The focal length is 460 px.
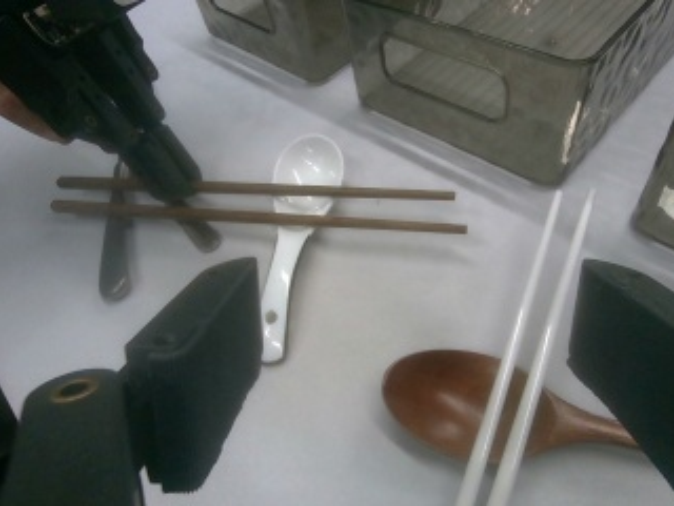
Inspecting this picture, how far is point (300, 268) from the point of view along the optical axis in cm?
24.4

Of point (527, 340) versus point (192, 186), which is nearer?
point (527, 340)

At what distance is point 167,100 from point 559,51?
29.5 cm

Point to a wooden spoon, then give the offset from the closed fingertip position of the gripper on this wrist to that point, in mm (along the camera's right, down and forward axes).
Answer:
[456, 401], offset (27, 50, 60)

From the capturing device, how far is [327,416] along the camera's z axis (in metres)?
0.195

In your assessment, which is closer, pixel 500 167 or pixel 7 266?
pixel 500 167

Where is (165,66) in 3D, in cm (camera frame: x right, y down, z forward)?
(-14.5, -15.8, 40.0)

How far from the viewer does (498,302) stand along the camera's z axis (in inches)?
8.24

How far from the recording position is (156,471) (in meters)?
0.070

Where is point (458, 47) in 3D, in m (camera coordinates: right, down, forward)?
(0.059, -0.100, 0.219)

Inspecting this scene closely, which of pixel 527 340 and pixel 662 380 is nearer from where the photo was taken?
pixel 662 380

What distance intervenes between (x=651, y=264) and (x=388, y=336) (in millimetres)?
129

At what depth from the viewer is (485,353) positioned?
196 mm

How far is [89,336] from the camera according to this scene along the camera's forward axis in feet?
0.807

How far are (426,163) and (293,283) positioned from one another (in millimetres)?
108

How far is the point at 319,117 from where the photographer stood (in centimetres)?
32.1

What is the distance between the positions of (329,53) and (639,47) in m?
0.199

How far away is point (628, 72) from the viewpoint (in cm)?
22.7
